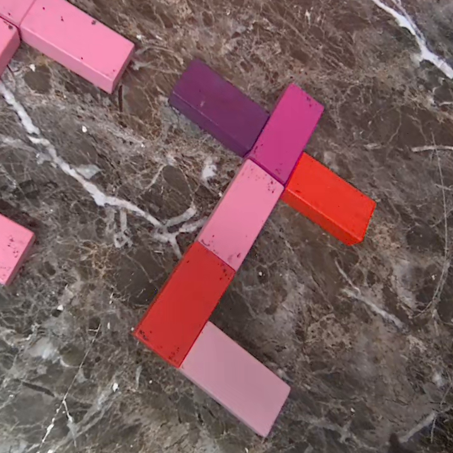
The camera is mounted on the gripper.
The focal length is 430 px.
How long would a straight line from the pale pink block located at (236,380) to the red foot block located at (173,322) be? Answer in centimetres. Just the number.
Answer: 4.6
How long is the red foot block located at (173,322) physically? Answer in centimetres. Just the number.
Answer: 6.0
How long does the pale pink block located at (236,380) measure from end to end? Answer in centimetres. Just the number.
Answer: 6.0
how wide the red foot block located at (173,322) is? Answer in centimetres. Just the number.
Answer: 3.1
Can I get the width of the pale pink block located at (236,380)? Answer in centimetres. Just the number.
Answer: 3.0
